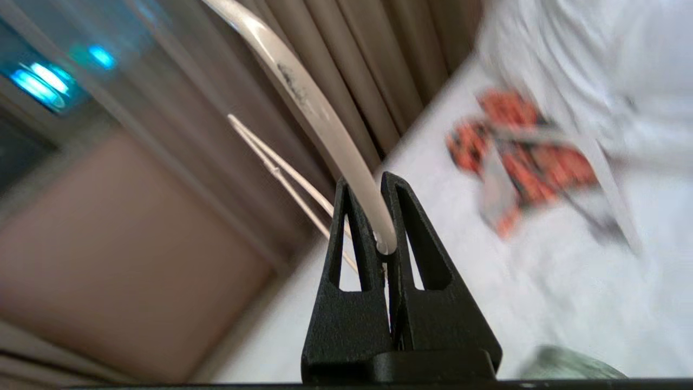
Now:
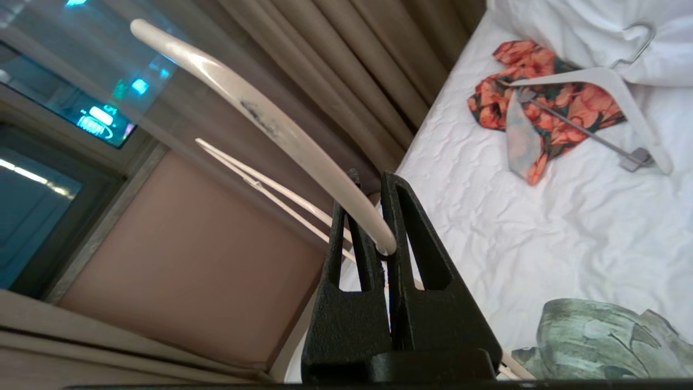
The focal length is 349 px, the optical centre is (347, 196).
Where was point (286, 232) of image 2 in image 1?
[233, 240]
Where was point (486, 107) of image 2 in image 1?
[464, 148]
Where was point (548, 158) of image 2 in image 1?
[520, 211]
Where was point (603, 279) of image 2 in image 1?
[563, 348]
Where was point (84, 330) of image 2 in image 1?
out of view
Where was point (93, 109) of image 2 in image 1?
[36, 66]
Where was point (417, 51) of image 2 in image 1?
[401, 82]
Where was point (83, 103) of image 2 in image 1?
[26, 57]
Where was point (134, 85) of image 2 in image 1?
[94, 52]
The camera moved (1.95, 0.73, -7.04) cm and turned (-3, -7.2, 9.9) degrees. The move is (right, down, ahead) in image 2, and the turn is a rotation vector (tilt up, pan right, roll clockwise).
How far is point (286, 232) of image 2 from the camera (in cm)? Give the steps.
Same point in image 1: (233, 240)
Lens distortion: small
With the camera's turn undone = (233, 240) rotated by (3, 7.2, -9.9) degrees = (287, 235)
Shift in y = 235 - 232 = 3 px, too small to triangulate
Depth by eye: about 190.6 cm
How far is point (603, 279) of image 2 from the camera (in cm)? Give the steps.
Same point in image 1: (563, 348)
Lens distortion: small
With the camera's turn undone = (563, 348) rotated by (3, 7.2, -9.9) degrees = (648, 294)
Shift in x = 648 - 603 = 45 px
Pixels from centre = 648 - 347 = 301 px
Depth = (focal length * move right - pixels from centre * move ahead) / shift = (349 * 1.95 - 301 * (-7.04)) / 45 = (680.55 - (-2119.04)) / 45 = 2799.59 / 45 = 62.2 cm
